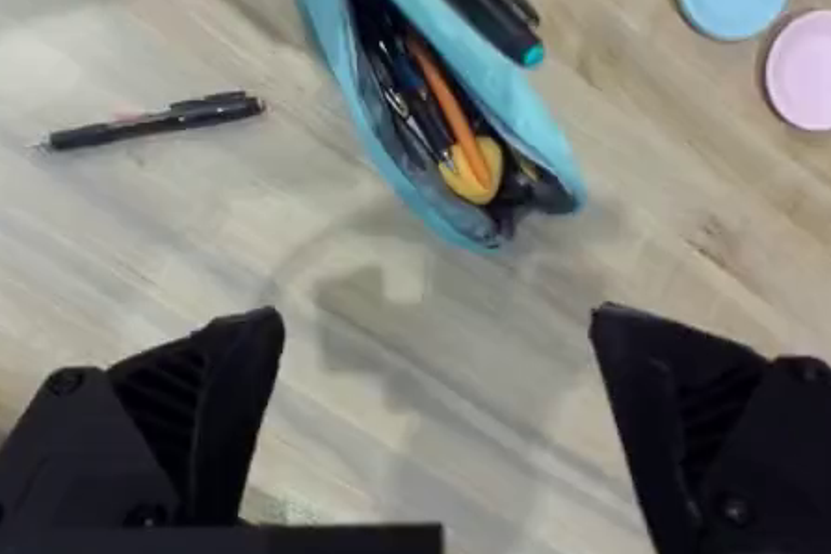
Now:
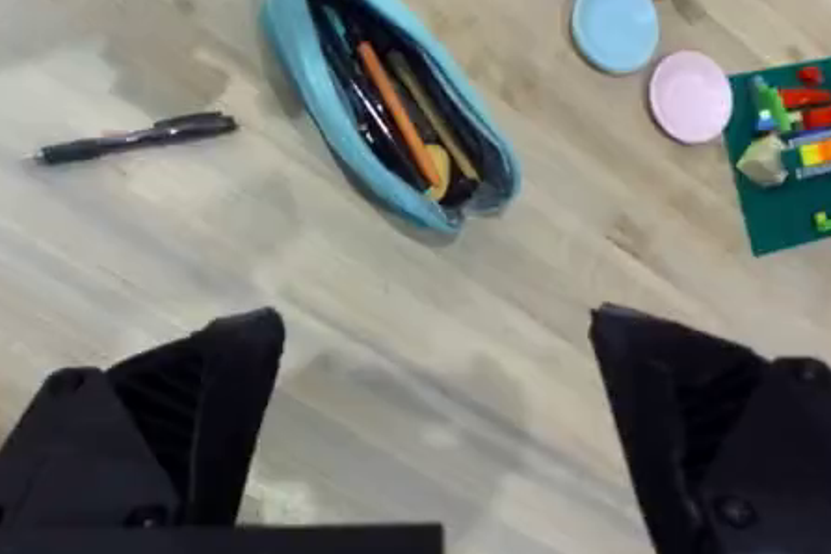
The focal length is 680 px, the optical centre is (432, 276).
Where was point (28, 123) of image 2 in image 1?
[37, 105]
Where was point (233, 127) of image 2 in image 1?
[256, 109]
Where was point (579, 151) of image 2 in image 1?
[666, 137]
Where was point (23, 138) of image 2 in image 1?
[32, 122]
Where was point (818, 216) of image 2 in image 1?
out of view
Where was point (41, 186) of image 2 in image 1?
[53, 173]
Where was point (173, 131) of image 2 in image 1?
[189, 114]
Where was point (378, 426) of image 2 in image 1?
[407, 438]
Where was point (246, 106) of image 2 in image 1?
[275, 84]
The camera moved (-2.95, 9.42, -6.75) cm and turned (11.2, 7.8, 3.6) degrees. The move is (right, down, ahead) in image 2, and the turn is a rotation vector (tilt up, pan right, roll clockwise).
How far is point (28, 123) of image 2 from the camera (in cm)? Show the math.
Match in image 1: (37, 105)
Lens distortion: small
Without the rotation = (37, 105) rotated by (-11.2, -7.8, -3.6) degrees = (-92, 261)
Disparity in y = 261 - 123 = 138 px
Pixels from centre = 261 - 276 = -15 px
Depth = (focal length * move down - pixels from centre * move ahead) / disparity = (680 * 9.42 - (-15) * (-6.75)) / 138 = (6405.6 - 101.25) / 138 = 6304.35 / 138 = 45.7 cm
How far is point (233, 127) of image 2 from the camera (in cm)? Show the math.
Match in image 1: (256, 109)
Lens distortion: small
Without the rotation = (256, 109) rotated by (-11.2, -7.8, -3.6) degrees = (153, 255)
Disparity in y = 255 - 127 = 128 px
Pixels from centre = 255 - 276 = -21 px
Depth = (focal length * move down - pixels from centre * move ahead) / disparity = (680 * 9.42 - (-21) * (-6.75)) / 128 = (6405.6 - 141.75) / 128 = 6263.85 / 128 = 48.9 cm
